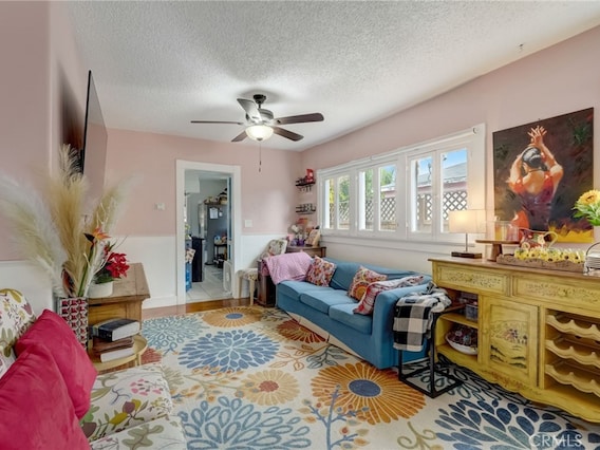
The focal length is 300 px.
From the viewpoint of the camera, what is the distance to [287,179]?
560cm

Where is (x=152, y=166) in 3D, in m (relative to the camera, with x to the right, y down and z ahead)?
(-2.18, -0.86, 4.41)

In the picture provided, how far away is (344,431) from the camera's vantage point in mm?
1855

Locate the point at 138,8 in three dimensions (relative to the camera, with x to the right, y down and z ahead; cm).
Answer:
(-99, -133, 183)

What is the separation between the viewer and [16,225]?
4.49ft

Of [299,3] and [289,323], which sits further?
[289,323]

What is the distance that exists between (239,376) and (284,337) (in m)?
0.90

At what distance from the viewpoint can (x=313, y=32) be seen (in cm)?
211

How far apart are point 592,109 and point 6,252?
362 cm

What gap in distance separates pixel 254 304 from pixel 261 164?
2369mm

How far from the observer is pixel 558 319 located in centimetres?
209

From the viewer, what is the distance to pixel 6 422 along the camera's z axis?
66 cm

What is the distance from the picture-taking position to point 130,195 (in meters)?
1.75

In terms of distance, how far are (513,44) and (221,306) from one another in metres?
4.32

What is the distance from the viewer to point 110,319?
1.90 meters

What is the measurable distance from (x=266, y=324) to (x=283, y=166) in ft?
9.63

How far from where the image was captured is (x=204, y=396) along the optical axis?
2.19 metres

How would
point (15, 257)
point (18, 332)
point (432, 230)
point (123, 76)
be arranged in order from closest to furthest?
point (18, 332)
point (15, 257)
point (123, 76)
point (432, 230)

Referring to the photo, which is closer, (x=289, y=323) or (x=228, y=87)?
(x=228, y=87)

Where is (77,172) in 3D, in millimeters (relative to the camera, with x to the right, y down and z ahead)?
(-1318, -309, 1746)

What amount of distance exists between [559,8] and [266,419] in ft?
10.4

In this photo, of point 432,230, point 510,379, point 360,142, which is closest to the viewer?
point 510,379

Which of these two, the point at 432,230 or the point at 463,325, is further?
the point at 432,230
